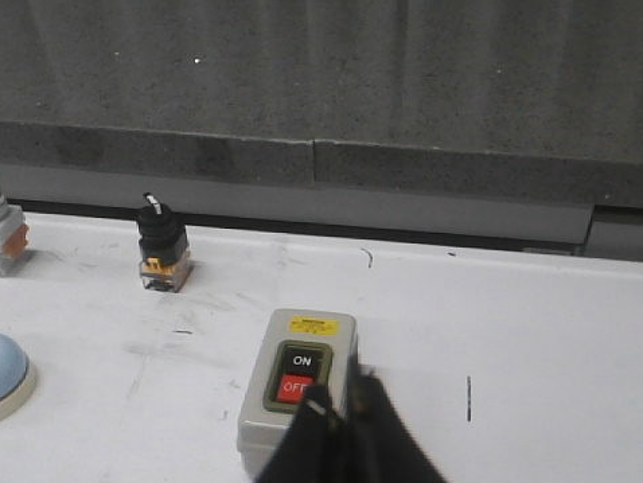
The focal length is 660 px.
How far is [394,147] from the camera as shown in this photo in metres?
0.510

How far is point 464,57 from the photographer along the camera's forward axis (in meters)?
0.662

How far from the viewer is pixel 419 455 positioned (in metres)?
0.086

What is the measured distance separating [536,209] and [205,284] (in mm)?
271

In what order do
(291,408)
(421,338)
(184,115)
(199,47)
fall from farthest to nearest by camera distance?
(199,47) > (184,115) > (421,338) > (291,408)

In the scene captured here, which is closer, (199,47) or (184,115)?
(184,115)

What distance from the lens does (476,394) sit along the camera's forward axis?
0.429 meters

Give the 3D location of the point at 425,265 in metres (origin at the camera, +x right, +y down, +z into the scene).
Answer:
(0.086, 0.020, 0.541)

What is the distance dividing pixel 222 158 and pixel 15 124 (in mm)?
174

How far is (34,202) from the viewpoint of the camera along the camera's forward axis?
617 millimetres

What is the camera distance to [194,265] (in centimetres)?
54.5

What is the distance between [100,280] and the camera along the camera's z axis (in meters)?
0.531

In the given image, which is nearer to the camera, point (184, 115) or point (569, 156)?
point (569, 156)

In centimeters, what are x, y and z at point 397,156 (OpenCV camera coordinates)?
(5.9, -6.5, 51.2)

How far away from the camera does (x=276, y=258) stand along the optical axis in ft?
1.807

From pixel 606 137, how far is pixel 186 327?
1.152 feet

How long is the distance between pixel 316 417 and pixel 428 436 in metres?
0.330

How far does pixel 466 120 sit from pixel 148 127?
0.258 meters

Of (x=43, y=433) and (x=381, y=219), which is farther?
(x=381, y=219)

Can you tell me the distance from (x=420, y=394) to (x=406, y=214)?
17.7cm

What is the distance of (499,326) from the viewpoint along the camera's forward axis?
1.575 ft

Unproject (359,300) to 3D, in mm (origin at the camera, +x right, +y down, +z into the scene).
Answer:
(30, 46, 507)

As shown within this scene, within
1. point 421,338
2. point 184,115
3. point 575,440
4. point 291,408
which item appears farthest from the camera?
point 184,115
